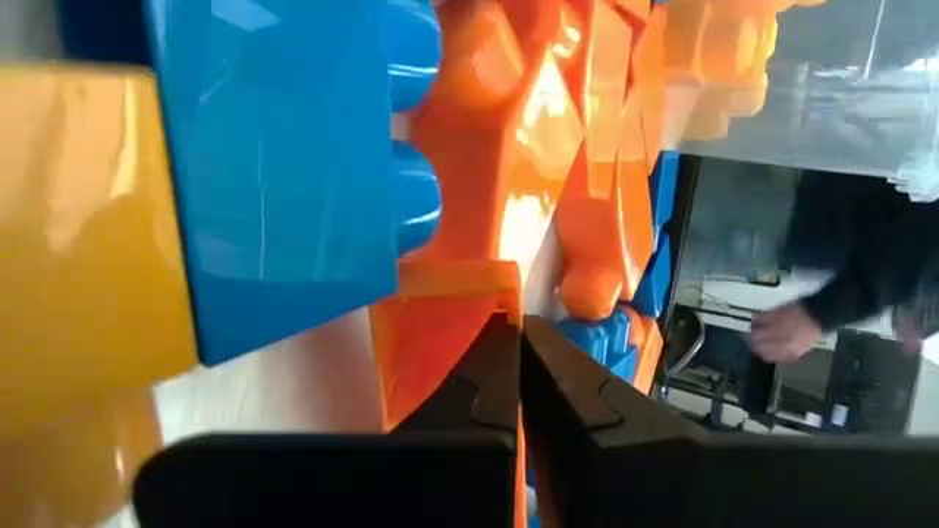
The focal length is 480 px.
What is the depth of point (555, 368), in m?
0.078
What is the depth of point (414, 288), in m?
0.108
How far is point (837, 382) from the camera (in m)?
2.346
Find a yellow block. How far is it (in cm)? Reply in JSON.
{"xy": [96, 317], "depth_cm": 5.5}
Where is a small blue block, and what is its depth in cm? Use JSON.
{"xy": [663, 178], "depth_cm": 24.8}
